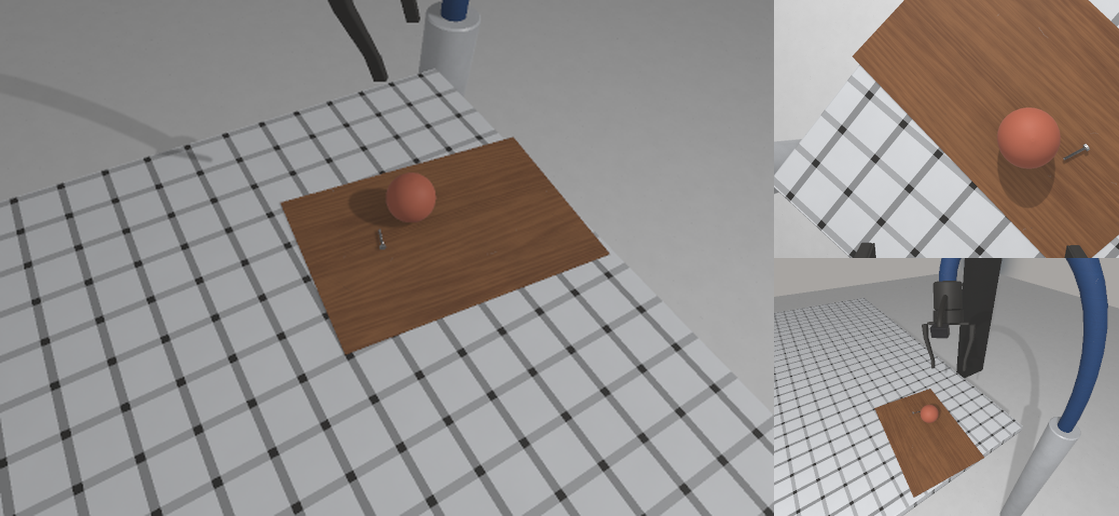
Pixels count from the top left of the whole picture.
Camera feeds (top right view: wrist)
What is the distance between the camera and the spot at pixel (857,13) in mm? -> 1106
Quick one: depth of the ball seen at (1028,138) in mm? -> 237
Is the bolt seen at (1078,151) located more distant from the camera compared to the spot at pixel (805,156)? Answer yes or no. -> No
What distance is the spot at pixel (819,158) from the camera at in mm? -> 326
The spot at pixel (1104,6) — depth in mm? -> 280
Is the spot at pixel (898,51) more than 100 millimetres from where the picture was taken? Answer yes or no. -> Yes
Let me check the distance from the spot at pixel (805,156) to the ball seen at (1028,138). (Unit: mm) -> 248
